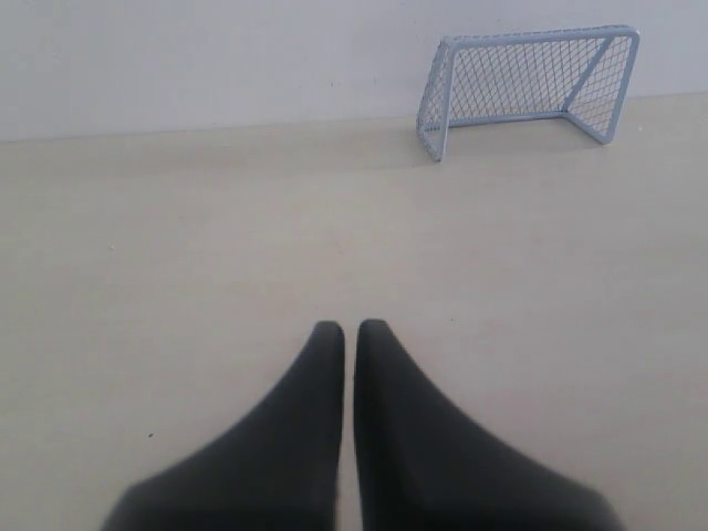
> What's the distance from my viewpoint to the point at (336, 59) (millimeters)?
636
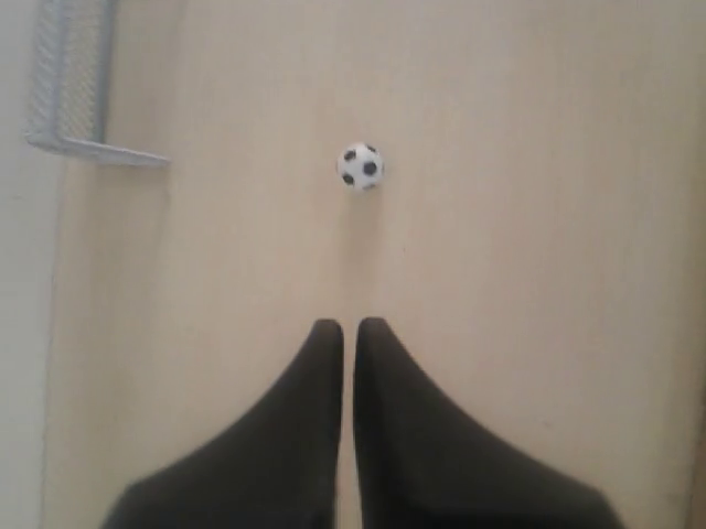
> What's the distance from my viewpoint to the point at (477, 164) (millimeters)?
388
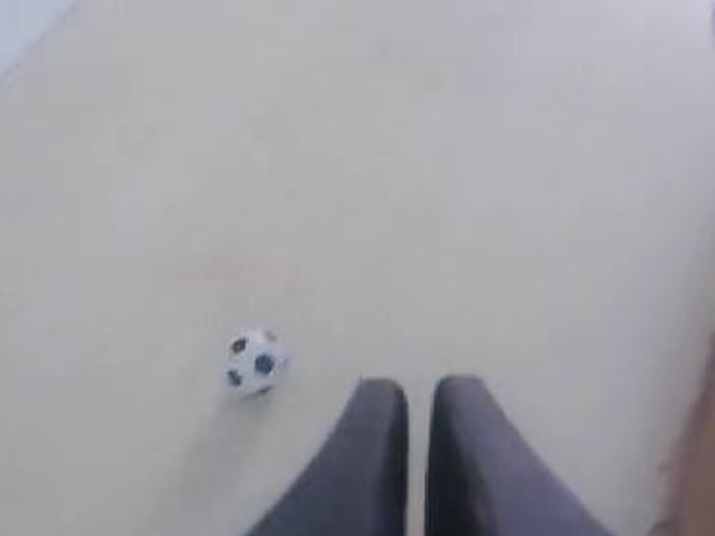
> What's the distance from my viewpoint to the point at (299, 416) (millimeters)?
552
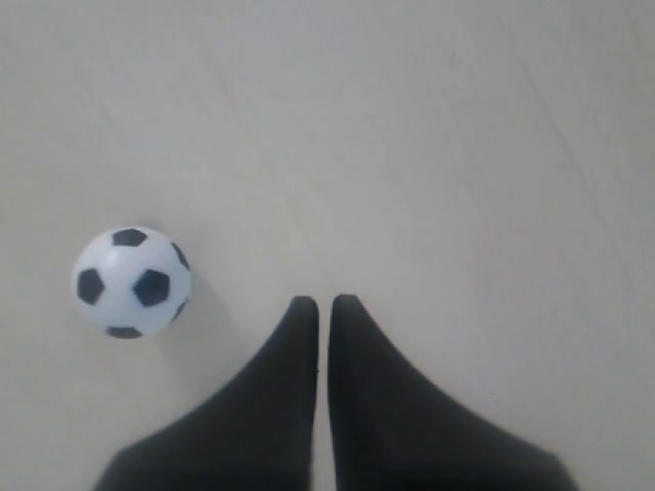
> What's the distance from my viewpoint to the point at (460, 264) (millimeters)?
163
